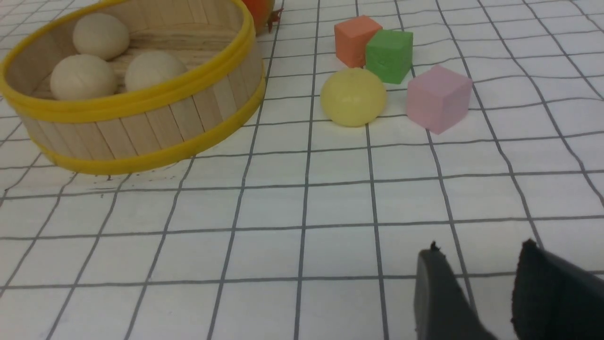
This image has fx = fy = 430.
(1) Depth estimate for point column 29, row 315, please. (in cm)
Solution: About 26.1 centimetres.
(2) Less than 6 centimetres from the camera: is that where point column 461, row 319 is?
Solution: No.
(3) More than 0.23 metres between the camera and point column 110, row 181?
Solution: Yes.
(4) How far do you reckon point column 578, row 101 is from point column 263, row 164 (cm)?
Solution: About 25.7 centimetres.
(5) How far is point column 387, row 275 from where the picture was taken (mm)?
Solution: The camera is 248 millimetres from point column 387, row 275.
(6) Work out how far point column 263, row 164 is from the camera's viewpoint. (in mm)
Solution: It's roughly 334 millimetres from the lens.
